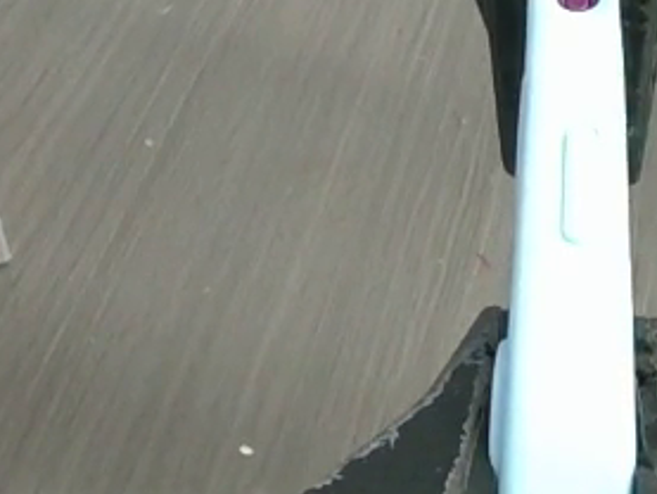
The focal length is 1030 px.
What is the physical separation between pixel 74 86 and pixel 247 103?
8.4cm

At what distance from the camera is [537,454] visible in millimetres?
89

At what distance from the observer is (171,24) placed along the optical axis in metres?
0.600

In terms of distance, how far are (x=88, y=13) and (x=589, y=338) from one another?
0.543 meters

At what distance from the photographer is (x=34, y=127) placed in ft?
1.808

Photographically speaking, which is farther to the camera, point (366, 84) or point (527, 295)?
point (366, 84)

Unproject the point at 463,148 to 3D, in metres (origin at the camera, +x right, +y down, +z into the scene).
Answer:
(0.075, -0.055, 0.569)

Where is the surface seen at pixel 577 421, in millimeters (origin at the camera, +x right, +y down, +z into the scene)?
(22, 16, 90)

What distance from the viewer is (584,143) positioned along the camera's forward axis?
0.111m

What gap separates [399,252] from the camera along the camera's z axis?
1.724 feet

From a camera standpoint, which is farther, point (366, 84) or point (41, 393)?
point (366, 84)

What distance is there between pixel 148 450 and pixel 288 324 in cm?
8.2

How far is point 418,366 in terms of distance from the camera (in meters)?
0.490

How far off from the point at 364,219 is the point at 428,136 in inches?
2.70

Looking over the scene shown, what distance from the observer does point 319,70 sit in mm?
593

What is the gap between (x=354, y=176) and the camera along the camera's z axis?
0.551 meters

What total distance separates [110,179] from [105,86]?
6.0 cm

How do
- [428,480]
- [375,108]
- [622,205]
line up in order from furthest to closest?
[375,108]
[622,205]
[428,480]

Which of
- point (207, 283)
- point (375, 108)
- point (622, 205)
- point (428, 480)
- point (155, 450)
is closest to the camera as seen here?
point (428, 480)

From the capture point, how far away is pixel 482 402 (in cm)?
10.5

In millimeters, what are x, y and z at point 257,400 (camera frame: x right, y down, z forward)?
(-28, 67, 476)

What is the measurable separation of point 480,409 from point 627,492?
20mm
